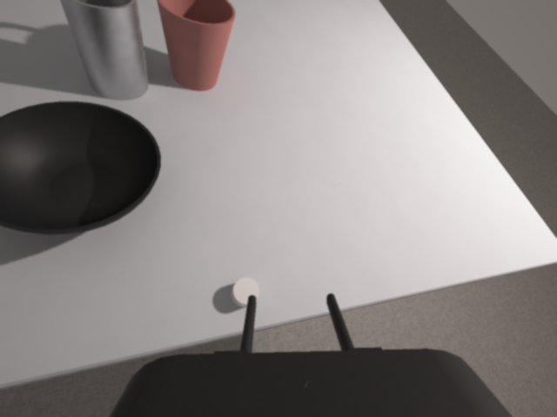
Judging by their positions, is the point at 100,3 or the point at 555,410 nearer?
the point at 100,3

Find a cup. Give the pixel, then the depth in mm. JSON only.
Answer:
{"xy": [196, 39], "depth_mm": 304}

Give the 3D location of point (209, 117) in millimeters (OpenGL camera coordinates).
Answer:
(-94, 123, -355)

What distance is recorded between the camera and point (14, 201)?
0.724 ft

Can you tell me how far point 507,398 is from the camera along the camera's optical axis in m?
1.20

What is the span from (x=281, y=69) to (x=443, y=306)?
1428 mm

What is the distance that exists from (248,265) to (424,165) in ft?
1.16

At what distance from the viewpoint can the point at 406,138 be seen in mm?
470

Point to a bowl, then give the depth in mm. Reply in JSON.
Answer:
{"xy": [73, 167], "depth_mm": 262}

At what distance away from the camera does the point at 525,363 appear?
131.7 cm

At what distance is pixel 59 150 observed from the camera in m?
0.26

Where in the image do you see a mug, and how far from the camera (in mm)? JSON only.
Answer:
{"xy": [110, 46], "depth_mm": 271}

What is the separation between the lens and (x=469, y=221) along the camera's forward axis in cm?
40.6

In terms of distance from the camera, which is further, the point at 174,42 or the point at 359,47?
the point at 359,47

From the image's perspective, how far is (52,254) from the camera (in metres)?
0.22

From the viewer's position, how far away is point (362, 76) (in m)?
0.54

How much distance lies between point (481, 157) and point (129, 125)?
0.60 metres

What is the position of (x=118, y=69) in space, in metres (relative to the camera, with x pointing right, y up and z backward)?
(-0.178, 0.156, -0.293)

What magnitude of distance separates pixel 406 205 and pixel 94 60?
425mm

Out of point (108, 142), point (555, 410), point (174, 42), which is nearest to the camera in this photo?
point (108, 142)

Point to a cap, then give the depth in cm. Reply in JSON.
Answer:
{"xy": [244, 291], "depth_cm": 24.2}
